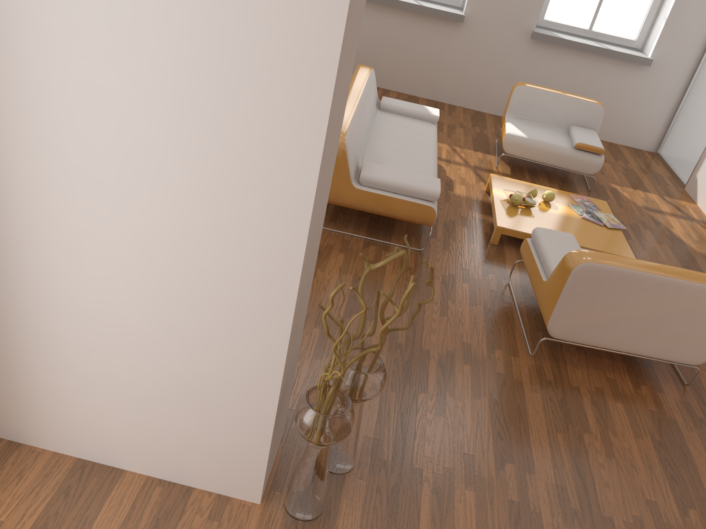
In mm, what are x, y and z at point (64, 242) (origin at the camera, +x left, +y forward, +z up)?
(838, 1776, 65)

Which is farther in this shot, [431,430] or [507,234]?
[507,234]

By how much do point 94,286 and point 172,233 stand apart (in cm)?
34

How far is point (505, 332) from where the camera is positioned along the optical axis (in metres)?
3.48

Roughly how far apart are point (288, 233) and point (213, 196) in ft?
0.73

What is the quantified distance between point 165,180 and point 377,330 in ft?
6.07

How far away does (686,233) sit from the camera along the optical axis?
5.29m

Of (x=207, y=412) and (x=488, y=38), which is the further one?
(x=488, y=38)

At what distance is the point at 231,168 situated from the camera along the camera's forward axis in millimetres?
1581

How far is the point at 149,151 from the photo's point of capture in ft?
5.22

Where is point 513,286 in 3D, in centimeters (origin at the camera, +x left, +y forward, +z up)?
(-103, 393, -14)

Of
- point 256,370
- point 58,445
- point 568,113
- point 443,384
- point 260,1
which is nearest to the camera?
point 260,1

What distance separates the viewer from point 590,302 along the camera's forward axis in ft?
10.1

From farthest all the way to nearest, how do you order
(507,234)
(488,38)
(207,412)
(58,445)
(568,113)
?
(488,38) > (568,113) > (507,234) > (58,445) > (207,412)

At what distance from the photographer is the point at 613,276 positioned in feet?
9.84

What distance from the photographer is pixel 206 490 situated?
225cm

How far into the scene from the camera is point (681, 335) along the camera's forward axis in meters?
3.16

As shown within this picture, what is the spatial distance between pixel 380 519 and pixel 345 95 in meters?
1.54

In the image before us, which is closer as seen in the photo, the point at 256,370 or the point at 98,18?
the point at 98,18

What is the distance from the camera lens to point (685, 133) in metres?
6.63

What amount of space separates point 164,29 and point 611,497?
2466mm

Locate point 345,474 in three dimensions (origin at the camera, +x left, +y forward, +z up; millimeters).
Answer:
(29, 2431, -835)

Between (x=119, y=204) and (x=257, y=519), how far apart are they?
4.03ft
